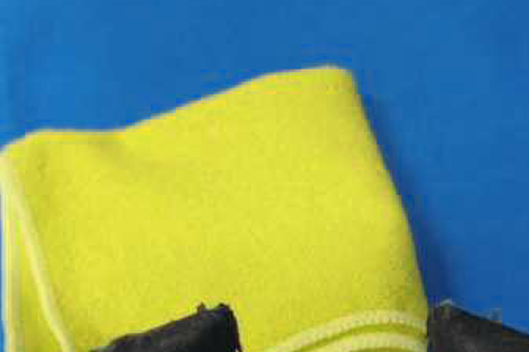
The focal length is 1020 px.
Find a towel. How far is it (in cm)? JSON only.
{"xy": [248, 198], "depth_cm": 39.0}
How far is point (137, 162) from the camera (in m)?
0.411
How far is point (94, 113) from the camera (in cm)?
45.2
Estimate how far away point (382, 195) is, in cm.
38.0
